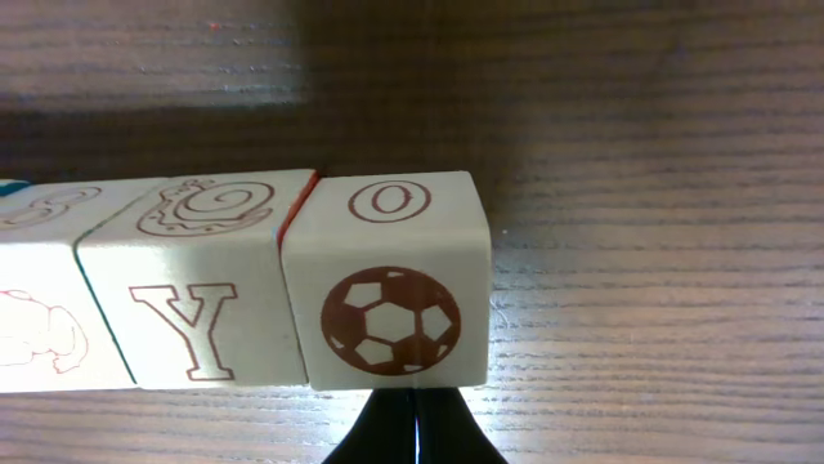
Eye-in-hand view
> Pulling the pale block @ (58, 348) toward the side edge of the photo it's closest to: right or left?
Left.
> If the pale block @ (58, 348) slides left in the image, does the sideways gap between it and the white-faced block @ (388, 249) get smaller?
No.
